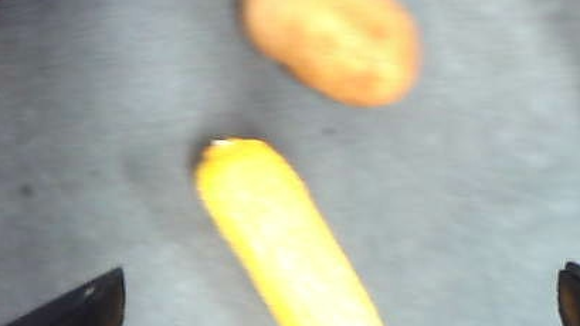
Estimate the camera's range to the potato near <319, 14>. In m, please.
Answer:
The potato near <319, 14> sits about 0.301 m away.
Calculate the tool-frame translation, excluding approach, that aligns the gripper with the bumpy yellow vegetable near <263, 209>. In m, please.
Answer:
Move 0.035 m to the left and 0.046 m down.
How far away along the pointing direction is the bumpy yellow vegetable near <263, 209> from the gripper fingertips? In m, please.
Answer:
I'd say 0.136 m.
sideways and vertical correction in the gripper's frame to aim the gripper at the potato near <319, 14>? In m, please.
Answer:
The in-plane displacement from the gripper axis to the potato near <319, 14> amounts to 0.011 m to the left and 0.029 m up.
